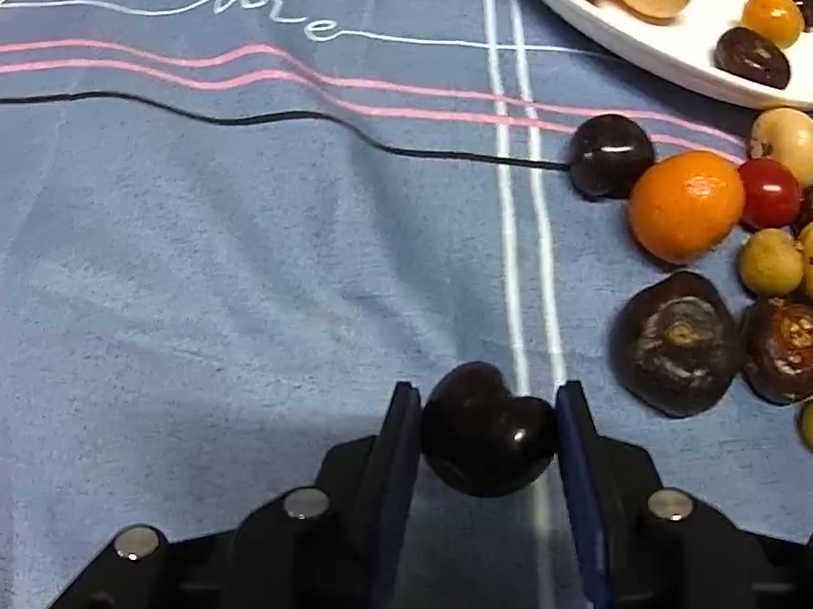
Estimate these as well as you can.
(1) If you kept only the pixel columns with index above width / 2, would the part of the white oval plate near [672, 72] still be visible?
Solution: Yes.
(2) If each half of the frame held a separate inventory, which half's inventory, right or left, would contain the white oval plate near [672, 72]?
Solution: Right.
